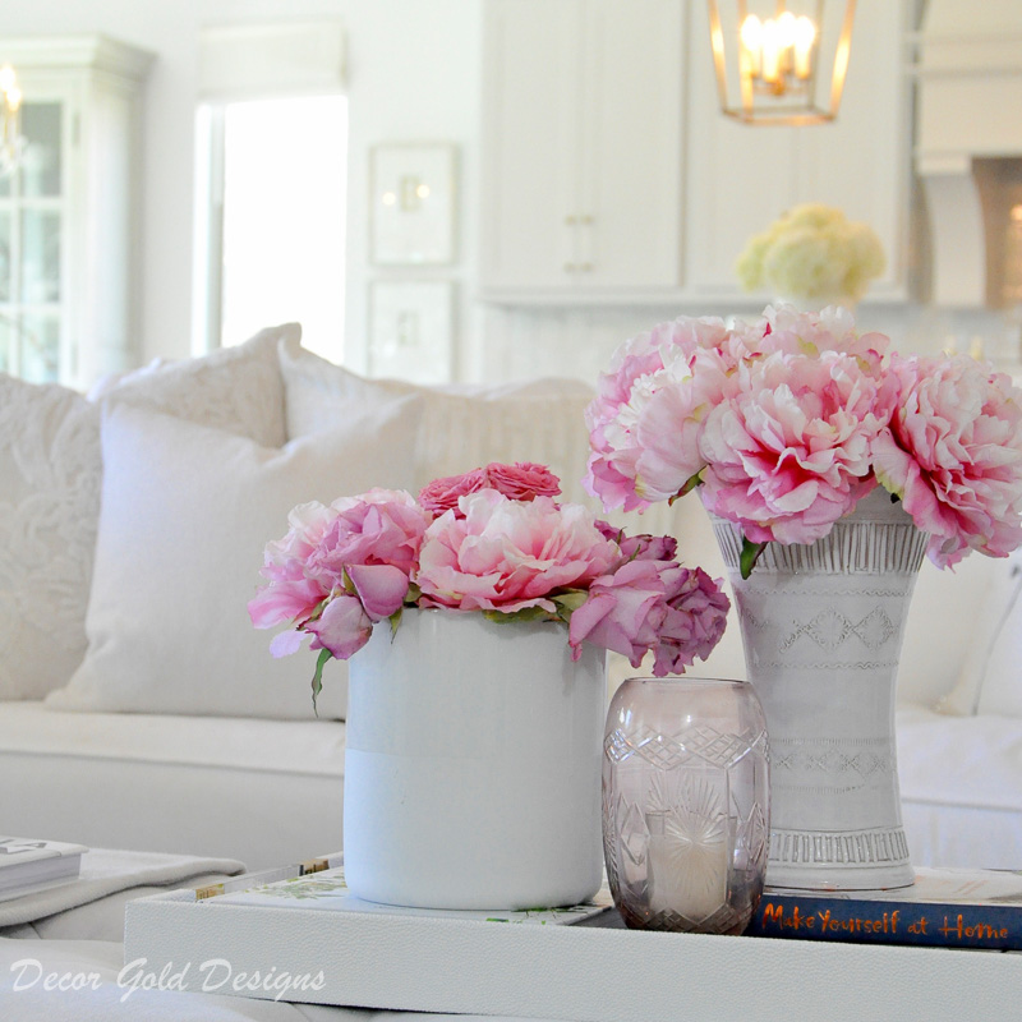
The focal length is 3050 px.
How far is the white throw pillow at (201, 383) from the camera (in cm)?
372.4
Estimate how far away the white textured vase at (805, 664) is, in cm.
200.3
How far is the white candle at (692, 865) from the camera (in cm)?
188.8
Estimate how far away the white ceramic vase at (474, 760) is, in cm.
193.8
